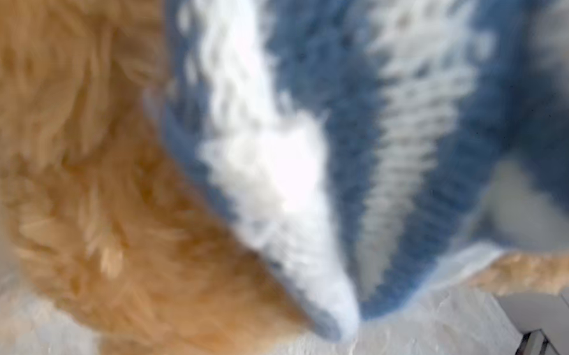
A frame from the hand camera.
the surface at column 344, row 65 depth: 0.058 m
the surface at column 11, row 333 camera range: 0.170 m
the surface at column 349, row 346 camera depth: 0.363 m
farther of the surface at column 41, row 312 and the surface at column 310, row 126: The surface at column 41, row 312
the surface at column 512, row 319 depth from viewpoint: 0.690 m
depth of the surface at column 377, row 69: 0.058 m
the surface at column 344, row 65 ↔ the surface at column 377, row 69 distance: 0.004 m
